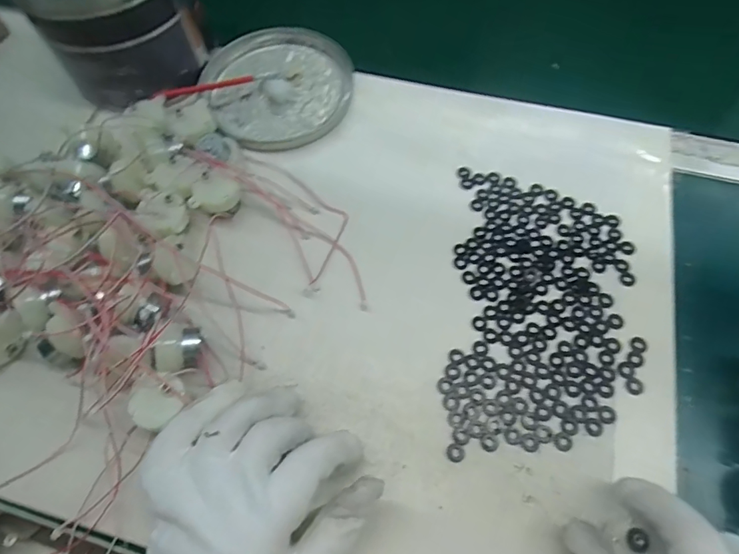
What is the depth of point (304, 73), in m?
0.391
